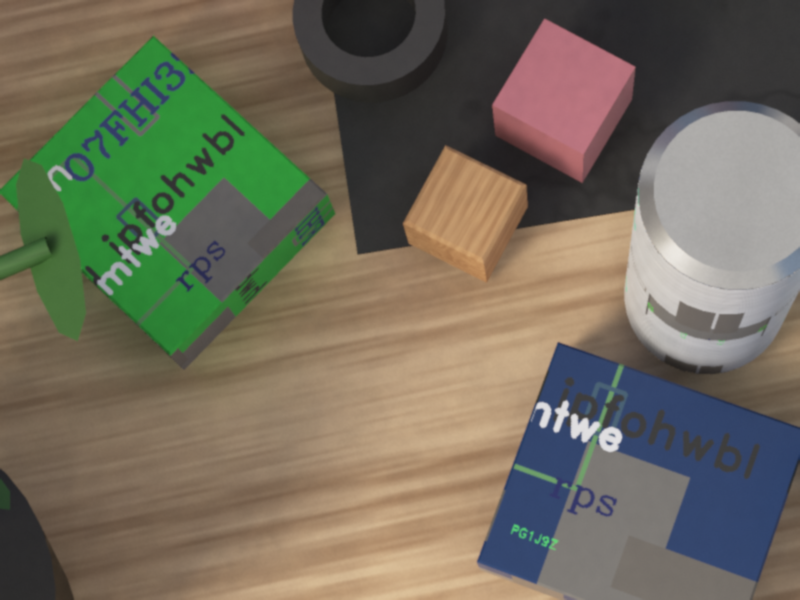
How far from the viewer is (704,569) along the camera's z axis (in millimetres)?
645

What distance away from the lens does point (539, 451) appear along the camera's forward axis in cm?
65.7

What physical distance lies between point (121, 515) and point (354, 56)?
172mm

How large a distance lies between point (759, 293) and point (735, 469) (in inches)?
3.92

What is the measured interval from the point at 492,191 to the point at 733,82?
97 mm

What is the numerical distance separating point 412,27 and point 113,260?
0.415 feet

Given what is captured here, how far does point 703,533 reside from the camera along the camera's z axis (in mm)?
647

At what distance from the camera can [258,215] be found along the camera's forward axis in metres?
0.68

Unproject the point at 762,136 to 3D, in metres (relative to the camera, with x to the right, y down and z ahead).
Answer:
(0.098, -0.044, 0.565)

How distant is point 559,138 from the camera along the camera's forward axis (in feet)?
2.20

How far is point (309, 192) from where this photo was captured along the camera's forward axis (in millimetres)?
683

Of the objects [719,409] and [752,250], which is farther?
[719,409]

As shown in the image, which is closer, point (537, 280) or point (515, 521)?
point (515, 521)

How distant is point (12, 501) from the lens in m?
0.60

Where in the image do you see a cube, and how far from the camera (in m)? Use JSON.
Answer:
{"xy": [466, 213], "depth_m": 0.673}

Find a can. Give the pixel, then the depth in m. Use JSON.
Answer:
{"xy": [716, 237], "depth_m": 0.560}

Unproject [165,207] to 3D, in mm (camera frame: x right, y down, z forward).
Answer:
(-77, -30, 685)

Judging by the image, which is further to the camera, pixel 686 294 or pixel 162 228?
pixel 162 228

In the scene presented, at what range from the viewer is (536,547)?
0.65m
